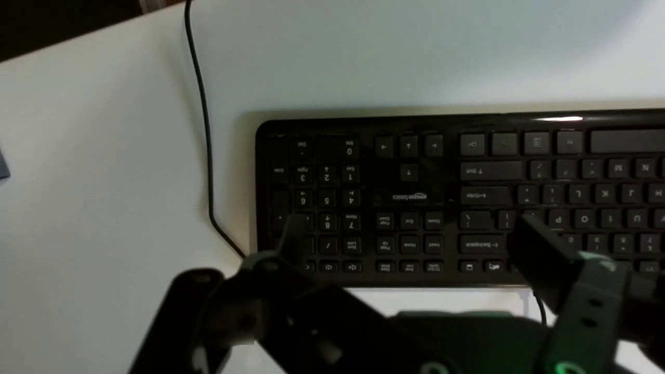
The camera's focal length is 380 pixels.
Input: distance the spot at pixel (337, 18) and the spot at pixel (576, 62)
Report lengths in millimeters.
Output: approx 188 mm
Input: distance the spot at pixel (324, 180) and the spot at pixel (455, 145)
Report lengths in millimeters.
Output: approx 105 mm
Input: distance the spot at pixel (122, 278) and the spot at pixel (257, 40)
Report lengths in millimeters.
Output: approx 245 mm
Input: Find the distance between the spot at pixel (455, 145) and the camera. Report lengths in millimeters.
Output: It's about 295 mm away.
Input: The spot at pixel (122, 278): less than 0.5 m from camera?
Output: yes
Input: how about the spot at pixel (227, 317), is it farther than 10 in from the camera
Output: no
